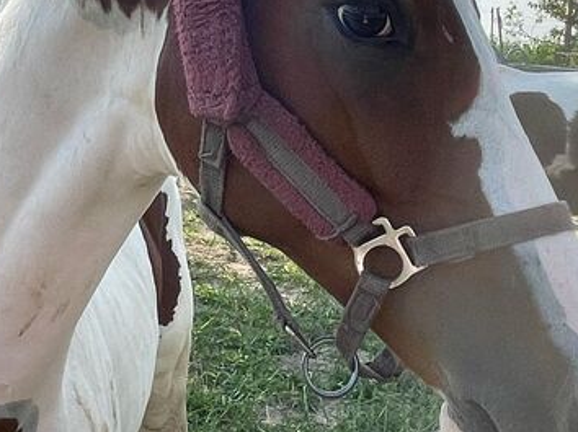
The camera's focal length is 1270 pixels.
* **estimated width of the metal halter buckle at (392,245):** 38 mm
* **distance camera to the metal halter buckle at (392,245):** 855 mm
